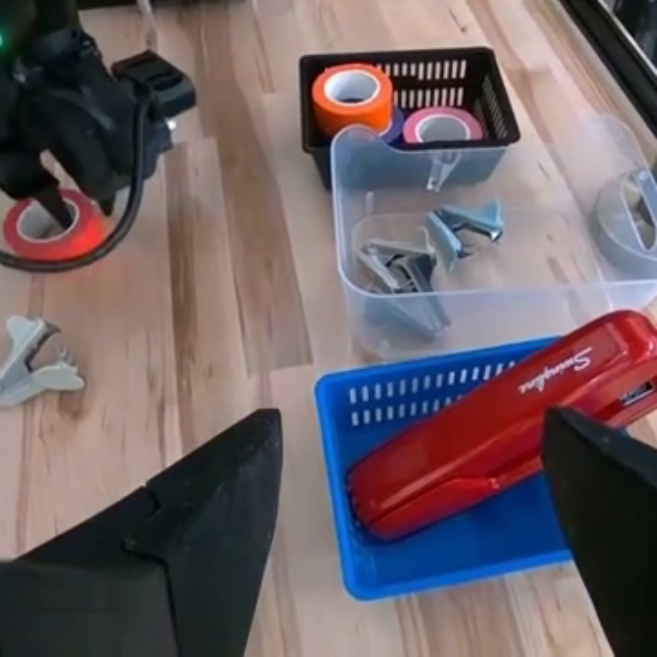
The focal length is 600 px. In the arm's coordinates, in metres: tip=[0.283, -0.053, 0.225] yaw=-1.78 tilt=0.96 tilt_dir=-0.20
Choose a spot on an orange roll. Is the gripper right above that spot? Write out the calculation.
Orange roll: at (351, 84)
Where the gripper would land: (401, 599)
Gap right in the image ≈ -0.028 m
Gap up in the image ≈ 0.376 m
Image right, in the arm's axes = (cos(yaw), sin(yaw)) = (cos(-1.78), sin(-1.78)) = (-0.208, -0.978)
Image up, in the arm's axes = (-sin(yaw), cos(yaw)) = (0.978, -0.208)
Move = gap right * image right + gap up * image up = -0.028 * (-0.208, -0.978) + 0.376 * (0.978, -0.208) = (0.374, -0.051) m
New position = tip + move = (0.283, -0.053) + (0.374, -0.051) = (0.657, -0.104) m
Distance to move = sqrt(0.374^2 + (-0.051)^2) = 0.377 m
Lined up (within 0.02 m)? 0.377 >= 0.02, so no
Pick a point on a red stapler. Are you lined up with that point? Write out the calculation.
Red stapler: at (612, 371)
Where the gripper would land: (401, 599)
Gap right in the image ≈ 0.086 m
Gap up in the image ≈ 0.075 m
Image right, in the arm's axes = (cos(yaw), sin(yaw)) = (cos(-1.78), sin(-1.78)) = (-0.208, -0.978)
Image up, in the arm's axes = (-sin(yaw), cos(yaw)) = (0.978, -0.208)
Move = gap right * image right + gap up * image up = 0.086 * (-0.208, -0.978) + 0.075 * (0.978, -0.208) = (0.055, -0.100) m
New position = tip + move = (0.283, -0.053) + (0.055, -0.100) = (0.338, -0.153) m
Distance to move = sqrt(0.055^2 + (-0.100)^2) = 0.114 m
Lined up (within 0.02 m)? 0.114 >= 0.02, so no
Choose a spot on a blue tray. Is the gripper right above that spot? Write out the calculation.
Blue tray: at (497, 539)
Where the gripper would land: (401, 599)
Gap right in the image ≈ 0.055 m
Gap up in the image ≈ 0.040 m
Image right, in the arm's axes = (cos(yaw), sin(yaw)) = (cos(-1.78), sin(-1.78)) = (-0.208, -0.978)
Image up, in the arm's axes = (-sin(yaw), cos(yaw)) = (0.978, -0.208)
Move = gap right * image right + gap up * image up = 0.055 * (-0.208, -0.978) + 0.040 * (0.978, -0.208) = (0.028, -0.062) m
New position = tip + move = (0.283, -0.053) + (0.028, -0.062) = (0.311, -0.115) m
Distance to move = sqrt(0.028^2 + (-0.062)^2) = 0.068 m
Lined up (within 0.02 m)? 0.068 >= 0.02, so no
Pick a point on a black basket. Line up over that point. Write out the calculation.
Black basket: at (446, 79)
Where the gripper would land: (401, 599)
Gap right in the image ≈ 0.050 m
Gap up in the image ≈ 0.400 m
Image right, in the arm's axes = (cos(yaw), sin(yaw)) = (cos(-1.78), sin(-1.78)) = (-0.208, -0.978)
Image up, in the arm's axes = (-sin(yaw), cos(yaw)) = (0.978, -0.208)
Move = gap right * image right + gap up * image up = 0.050 * (-0.208, -0.978) + 0.400 * (0.978, -0.208) = (0.381, -0.132) m
New position = tip + move = (0.283, -0.053) + (0.381, -0.132) = (0.664, -0.185) m
Distance to move = sqrt(0.381^2 + (-0.132)^2) = 0.403 m
Lined up before moving (within 0.02 m)? 0.403 >= 0.02, so no
